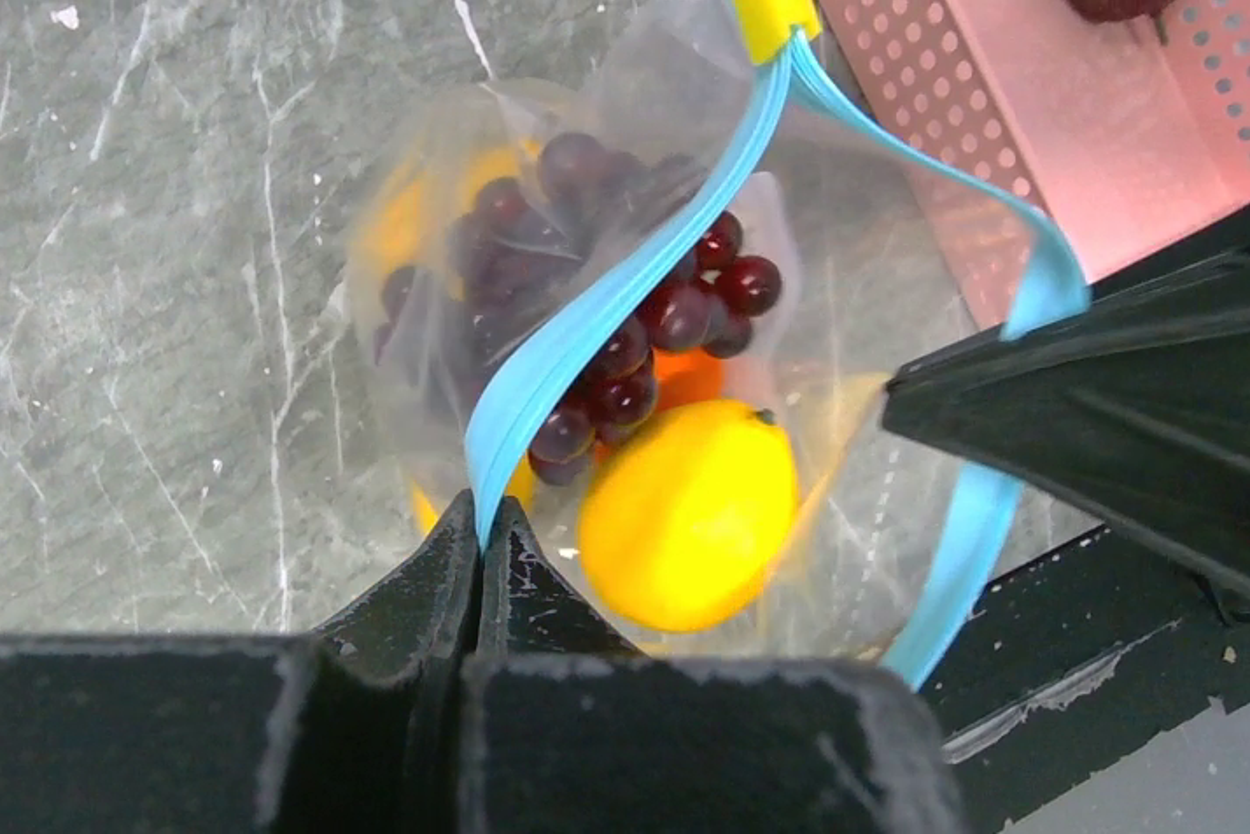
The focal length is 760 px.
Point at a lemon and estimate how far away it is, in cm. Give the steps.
Location: (692, 491)
Endpoints: (643, 624), (732, 401)
Size in the image = √((732 − 643)² + (624 − 401)²) = 240 px
Real size ≈ 7.5 cm
Distance from the camera = focal length × real size / size in the image = 760 × 7.5 / 240 = 23.8 cm
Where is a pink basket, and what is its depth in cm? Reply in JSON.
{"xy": [1100, 120], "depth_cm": 43.1}
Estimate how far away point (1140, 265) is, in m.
0.141
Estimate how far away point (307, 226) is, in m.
0.361
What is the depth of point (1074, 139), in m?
0.427
